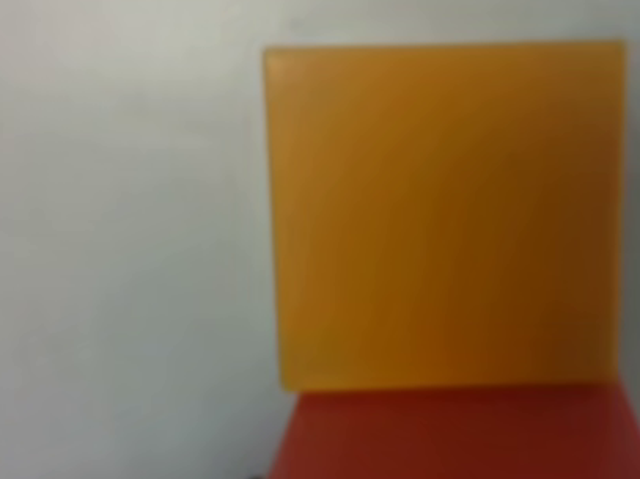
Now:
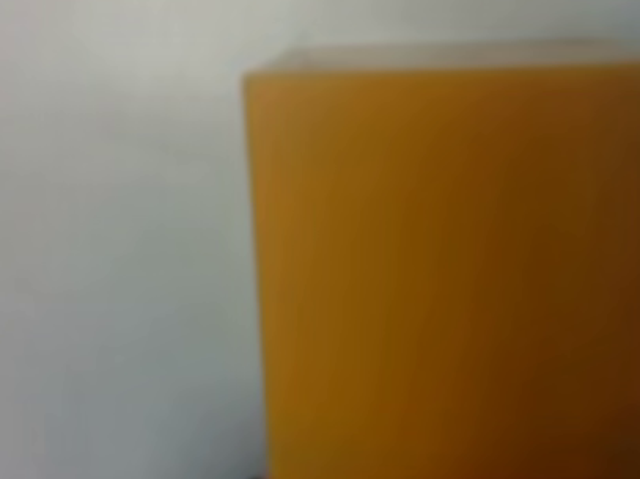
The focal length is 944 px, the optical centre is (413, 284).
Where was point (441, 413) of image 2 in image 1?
[411, 313]
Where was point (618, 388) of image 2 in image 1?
[556, 286]
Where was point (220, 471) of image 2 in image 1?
[228, 400]
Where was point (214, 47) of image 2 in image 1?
[210, 30]
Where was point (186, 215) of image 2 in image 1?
[191, 175]
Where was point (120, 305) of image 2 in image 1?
[136, 255]
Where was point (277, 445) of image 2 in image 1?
[277, 345]
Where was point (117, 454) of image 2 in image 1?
[138, 387]
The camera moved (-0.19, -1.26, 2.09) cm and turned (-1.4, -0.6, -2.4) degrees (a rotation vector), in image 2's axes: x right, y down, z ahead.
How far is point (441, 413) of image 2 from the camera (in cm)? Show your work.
In image 1: (411, 313)
Lens distortion: small
Corrected for the turn = (411, 313) rotated by (1.4, 0.6, 2.4) degrees = (420, 290)
Shift in y = 290 - 413 = -123 px
Pixels from centre = 290 - 284 = 6 px
Depth = (focal length * move down - pixels from centre * move ahead) / shift = (944 * (-1.26) - 6 * 2.09) / (-123) = (-1189.44 - 12.54) / (-123) = -1201.98 / (-123) = 9.8 cm
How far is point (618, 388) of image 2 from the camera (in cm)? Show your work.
In image 1: (556, 286)
Lens distortion: small
Corrected for the turn = (556, 286) rotated by (1.4, 0.6, 2.4) degrees = (566, 269)
Shift in y = 269 - 388 = -119 px
Pixels from centre = 269 - 284 = -15 px
Depth = (focal length * move down - pixels from centre * move ahead) / shift = (944 * (-1.26) - (-15) * 2.09) / (-119) = (-1189.44 - (-31.35)) / (-119) = -1158.09 / (-119) = 9.7 cm
